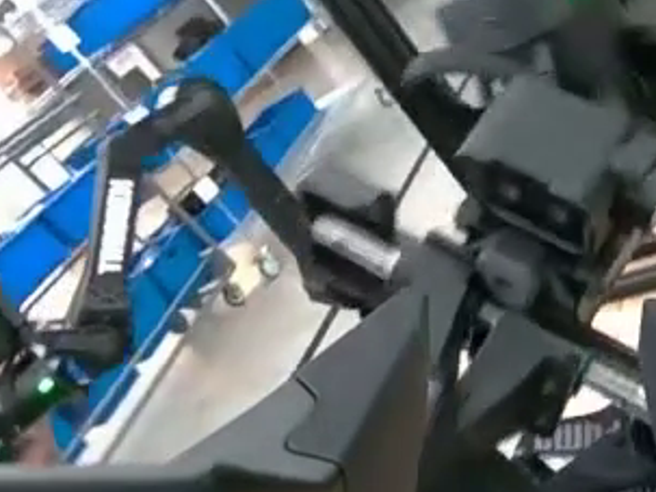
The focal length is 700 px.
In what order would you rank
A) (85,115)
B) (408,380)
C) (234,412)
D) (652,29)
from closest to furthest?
(408,380), (652,29), (234,412), (85,115)

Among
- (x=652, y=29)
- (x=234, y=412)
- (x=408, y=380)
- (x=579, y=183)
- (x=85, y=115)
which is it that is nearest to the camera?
(x=408, y=380)

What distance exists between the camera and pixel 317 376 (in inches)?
3.07

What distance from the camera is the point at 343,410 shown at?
0.070 metres

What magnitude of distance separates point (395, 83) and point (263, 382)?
8.543 ft

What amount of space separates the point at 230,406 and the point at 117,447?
68.0cm

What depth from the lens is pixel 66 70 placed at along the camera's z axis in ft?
12.263

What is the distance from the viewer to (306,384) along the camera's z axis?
0.251ft

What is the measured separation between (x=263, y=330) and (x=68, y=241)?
37.88 inches

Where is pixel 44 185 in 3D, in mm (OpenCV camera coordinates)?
(-1289, -291, 3594)

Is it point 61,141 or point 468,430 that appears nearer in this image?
point 468,430

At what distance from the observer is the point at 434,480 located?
0.762ft

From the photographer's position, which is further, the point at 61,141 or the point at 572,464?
the point at 61,141

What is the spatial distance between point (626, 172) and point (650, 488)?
36.5 cm

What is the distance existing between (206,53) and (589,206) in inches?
162.96

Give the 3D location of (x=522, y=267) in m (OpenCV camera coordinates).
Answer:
(0.066, 0.008, 0.232)

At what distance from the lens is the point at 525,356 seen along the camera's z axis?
0.731 feet

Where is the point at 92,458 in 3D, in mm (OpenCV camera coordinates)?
(-982, 907, 3339)

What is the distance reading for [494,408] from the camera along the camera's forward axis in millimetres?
222

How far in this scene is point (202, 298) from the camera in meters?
3.948

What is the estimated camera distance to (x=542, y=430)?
0.238 metres

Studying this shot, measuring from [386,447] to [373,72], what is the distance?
21.52 inches

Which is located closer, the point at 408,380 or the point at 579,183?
the point at 408,380
